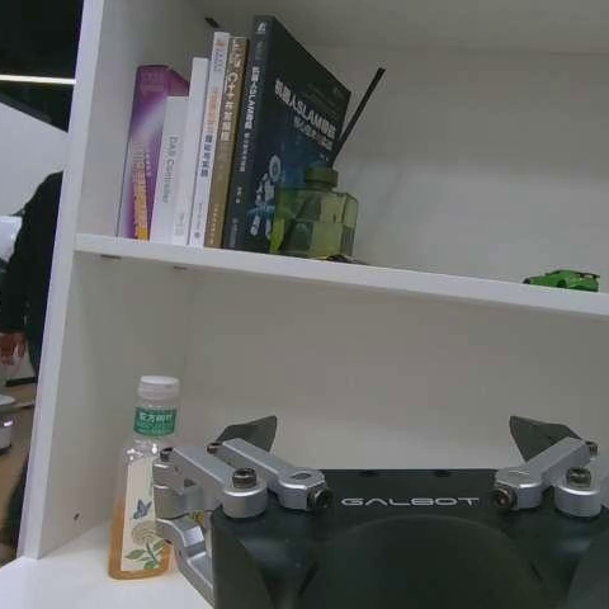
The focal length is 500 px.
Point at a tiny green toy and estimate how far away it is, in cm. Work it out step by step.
Pixel: (574, 279)
Edges: (536, 275), (598, 282)
Apparent size = √((598 - 536)² + (282 - 275)²) = 62 px
True size ≈ 6.0 cm
Depth = focal length × true size / apparent size = 500 × 6.0 / 62 = 48.4 cm
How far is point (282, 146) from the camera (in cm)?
58.5
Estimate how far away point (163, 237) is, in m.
0.559
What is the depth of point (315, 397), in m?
0.708
